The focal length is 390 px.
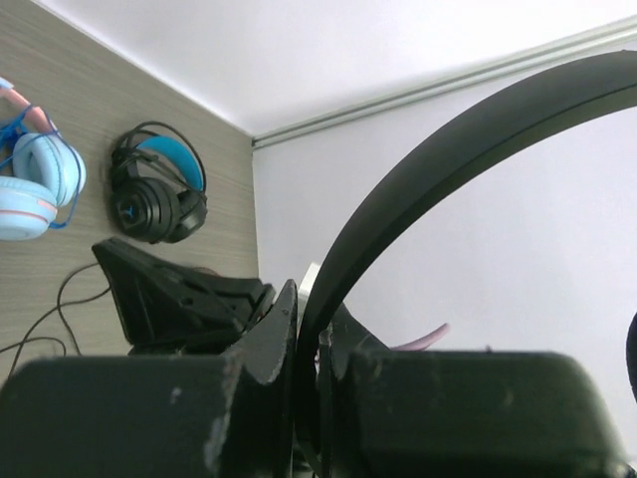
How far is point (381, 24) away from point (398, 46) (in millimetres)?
79

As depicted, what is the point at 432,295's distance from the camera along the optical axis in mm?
829

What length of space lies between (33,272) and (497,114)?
57.1cm

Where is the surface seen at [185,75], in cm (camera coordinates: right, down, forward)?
(-26.3, -32.5, 76.1)

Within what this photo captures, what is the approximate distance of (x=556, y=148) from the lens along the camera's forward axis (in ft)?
2.524

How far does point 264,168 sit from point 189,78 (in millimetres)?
329

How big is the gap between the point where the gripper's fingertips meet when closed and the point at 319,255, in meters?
0.800

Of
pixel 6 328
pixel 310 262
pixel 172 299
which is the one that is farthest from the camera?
pixel 310 262

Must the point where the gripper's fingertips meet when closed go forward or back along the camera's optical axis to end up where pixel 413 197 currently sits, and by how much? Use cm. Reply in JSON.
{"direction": "back", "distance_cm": 6.6}

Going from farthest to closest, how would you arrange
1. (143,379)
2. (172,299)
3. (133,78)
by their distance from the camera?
(133,78) → (172,299) → (143,379)

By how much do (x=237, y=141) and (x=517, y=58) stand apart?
2.115ft

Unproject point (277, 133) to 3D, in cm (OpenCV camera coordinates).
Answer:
(-11.1, -28.1, 102.7)

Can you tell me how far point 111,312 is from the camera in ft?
1.891

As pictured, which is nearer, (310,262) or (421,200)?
(421,200)

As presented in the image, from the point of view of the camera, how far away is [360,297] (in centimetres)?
89.4

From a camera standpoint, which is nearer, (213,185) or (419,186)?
(419,186)

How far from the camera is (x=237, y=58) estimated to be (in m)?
0.729

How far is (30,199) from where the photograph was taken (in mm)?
426

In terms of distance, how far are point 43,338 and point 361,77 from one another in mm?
733

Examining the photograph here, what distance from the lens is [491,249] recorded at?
2.606ft

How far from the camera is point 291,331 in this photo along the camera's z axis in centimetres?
9.8

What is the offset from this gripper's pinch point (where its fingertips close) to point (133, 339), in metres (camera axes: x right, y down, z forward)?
(-0.136, 0.056, 0.143)

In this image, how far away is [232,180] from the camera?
0.915 meters

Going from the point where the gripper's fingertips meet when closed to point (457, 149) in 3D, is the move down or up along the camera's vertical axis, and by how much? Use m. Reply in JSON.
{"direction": "up", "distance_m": 0.037}

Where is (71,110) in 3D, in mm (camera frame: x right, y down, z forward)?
(-365, -193, 568)

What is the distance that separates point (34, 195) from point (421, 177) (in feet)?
1.594

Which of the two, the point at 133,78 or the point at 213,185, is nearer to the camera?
the point at 133,78
